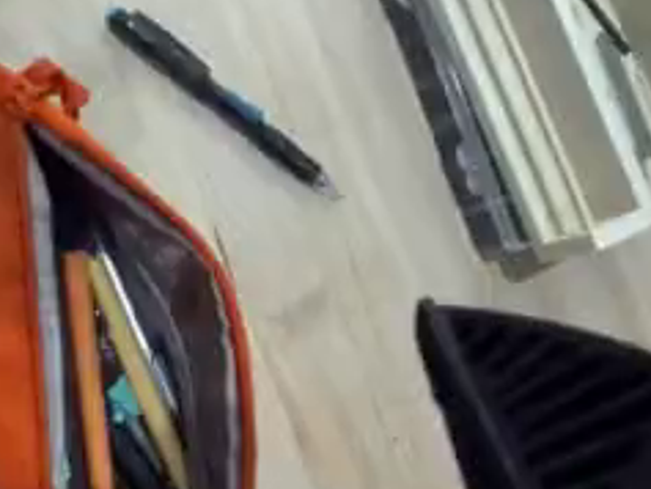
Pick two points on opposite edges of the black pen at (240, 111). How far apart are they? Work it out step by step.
Actual size ≈ 13.2 cm
Opposite edges: (113, 12), (328, 179)
Apparent size = √((328 - 113)² + (179 - 12)²) = 272 px
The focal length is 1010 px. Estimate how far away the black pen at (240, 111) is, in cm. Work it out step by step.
Depth = focal length × actual size / apparent size = 1010 × 13.2 / 272 = 49.0 cm
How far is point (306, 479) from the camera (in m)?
0.48
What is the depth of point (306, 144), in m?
0.51
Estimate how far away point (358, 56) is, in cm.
52.5
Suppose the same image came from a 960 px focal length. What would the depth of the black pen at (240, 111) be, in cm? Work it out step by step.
Depth = focal length × actual size / apparent size = 960 × 13.2 / 272 = 46.6 cm
